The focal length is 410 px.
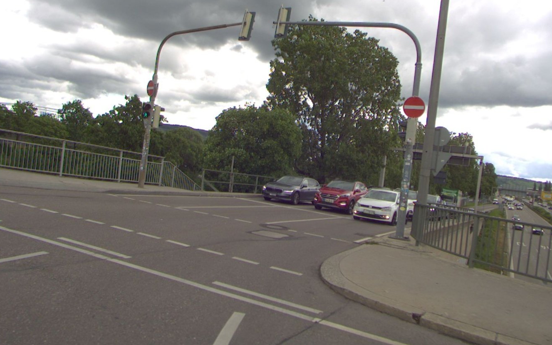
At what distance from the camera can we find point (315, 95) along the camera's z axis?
41.9 meters

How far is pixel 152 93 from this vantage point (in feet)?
51.8

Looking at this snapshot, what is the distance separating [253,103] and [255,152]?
3950 millimetres

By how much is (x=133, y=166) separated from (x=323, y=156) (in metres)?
30.8

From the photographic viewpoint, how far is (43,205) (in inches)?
375

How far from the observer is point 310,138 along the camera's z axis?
47708 mm

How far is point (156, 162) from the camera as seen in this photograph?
22498mm

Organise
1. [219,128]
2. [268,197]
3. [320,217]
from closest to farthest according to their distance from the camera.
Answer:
1. [320,217]
2. [268,197]
3. [219,128]

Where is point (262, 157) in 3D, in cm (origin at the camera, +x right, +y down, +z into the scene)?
(-106, -113, 3179)

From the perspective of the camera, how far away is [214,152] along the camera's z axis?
32.6 meters

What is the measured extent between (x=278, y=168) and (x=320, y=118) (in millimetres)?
17334

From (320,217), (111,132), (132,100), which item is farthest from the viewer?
(111,132)

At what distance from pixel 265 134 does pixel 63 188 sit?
67.8 feet

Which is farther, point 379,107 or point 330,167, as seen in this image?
point 379,107

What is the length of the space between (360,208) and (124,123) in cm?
1397

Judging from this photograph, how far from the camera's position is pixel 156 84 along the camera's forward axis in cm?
1598

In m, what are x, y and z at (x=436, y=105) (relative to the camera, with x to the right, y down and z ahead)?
(4.90, -1.96, 12.47)

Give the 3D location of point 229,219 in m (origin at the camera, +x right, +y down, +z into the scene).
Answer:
(-1.28, 1.26, 11.45)

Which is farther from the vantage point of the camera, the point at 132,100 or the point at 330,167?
the point at 330,167

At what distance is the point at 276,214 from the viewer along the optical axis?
14855 millimetres

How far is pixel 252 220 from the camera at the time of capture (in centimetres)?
1206

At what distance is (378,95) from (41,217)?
138 feet

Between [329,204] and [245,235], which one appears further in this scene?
[329,204]
